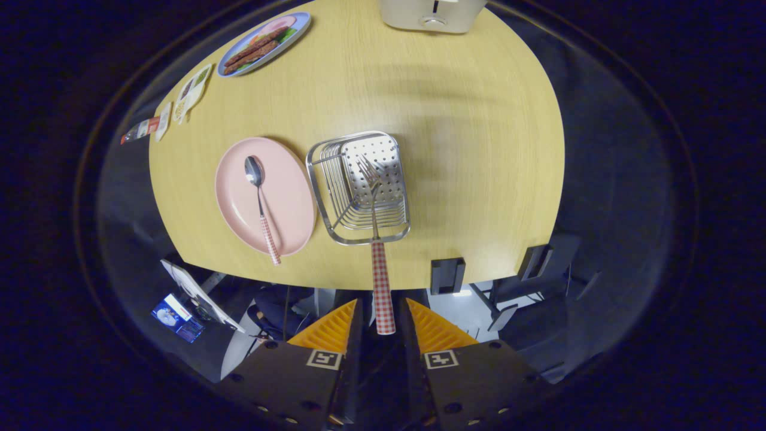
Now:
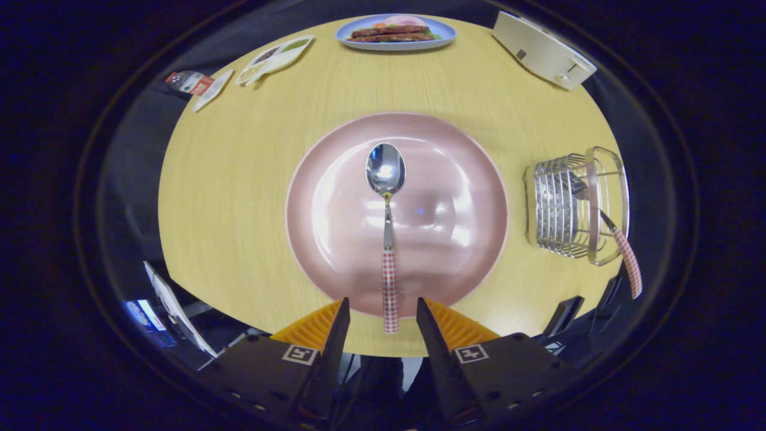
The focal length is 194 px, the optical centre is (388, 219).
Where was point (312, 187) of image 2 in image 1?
[228, 190]
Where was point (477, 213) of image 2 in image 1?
[302, 189]
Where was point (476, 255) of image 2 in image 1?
[307, 216]
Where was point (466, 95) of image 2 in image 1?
[296, 93]
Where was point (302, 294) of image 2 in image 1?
[246, 245]
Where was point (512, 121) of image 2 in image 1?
[336, 100]
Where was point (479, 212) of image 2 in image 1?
[303, 189]
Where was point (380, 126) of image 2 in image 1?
[244, 147]
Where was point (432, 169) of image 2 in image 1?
[273, 166]
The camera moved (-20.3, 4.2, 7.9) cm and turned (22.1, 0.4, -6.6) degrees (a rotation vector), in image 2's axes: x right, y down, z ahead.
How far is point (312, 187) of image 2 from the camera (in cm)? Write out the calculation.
Match in image 1: (228, 190)
Lens distortion: too large to triangulate
Estimated depth ≈ 17.2 cm
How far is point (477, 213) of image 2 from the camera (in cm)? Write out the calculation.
Match in image 1: (302, 189)
Lens distortion: too large to triangulate
Estimated depth ≈ 16.8 cm
